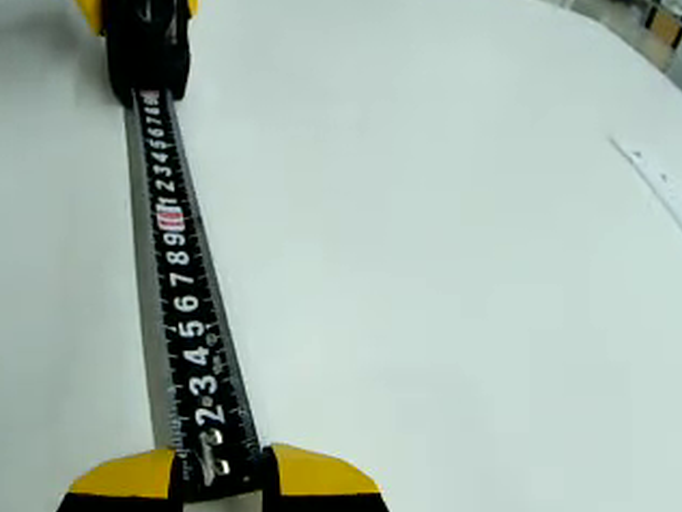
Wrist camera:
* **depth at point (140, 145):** 0.191 m.
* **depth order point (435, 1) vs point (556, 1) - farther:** Point (556, 1).
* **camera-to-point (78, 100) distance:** 0.217 m.
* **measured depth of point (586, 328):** 0.199 m.
